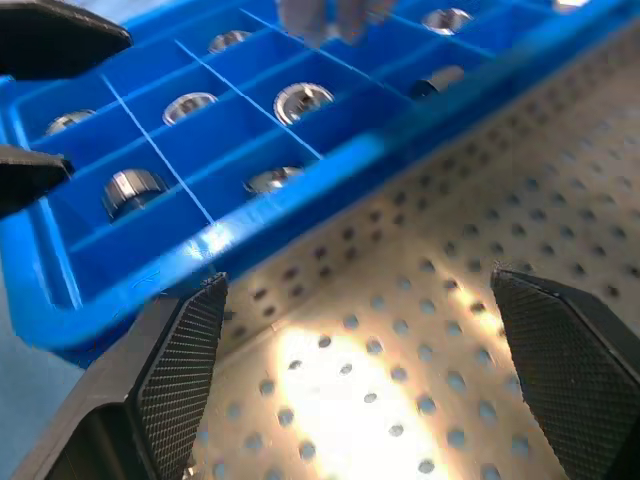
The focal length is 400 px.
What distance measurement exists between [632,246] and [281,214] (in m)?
0.162

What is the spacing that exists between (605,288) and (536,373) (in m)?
0.121

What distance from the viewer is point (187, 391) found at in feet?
0.242

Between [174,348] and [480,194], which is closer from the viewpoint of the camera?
[174,348]

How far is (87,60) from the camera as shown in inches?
5.95

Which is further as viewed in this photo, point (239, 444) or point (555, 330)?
point (239, 444)

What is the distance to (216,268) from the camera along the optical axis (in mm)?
143

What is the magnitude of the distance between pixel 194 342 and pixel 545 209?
0.186m

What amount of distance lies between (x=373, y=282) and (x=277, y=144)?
0.270 ft

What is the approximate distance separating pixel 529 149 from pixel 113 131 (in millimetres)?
249

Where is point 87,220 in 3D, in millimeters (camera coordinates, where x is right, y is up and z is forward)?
(-124, 11, 214)

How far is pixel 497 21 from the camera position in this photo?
0.815 ft

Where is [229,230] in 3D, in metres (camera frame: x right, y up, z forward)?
(-0.031, 0.004, 0.144)

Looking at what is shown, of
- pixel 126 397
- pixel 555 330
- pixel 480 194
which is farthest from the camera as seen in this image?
pixel 480 194

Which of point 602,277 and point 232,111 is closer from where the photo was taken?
point 602,277

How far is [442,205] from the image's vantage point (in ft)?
0.657

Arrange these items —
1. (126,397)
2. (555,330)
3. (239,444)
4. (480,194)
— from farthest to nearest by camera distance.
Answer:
(480,194) → (239,444) → (555,330) → (126,397)

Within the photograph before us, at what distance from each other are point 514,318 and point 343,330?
0.093m

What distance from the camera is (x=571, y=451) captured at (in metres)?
0.069

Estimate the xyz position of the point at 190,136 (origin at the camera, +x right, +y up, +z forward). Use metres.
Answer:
(-0.071, 0.060, 0.225)

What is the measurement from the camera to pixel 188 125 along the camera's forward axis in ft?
0.725

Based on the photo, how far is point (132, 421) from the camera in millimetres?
56

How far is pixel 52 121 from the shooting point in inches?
10.51
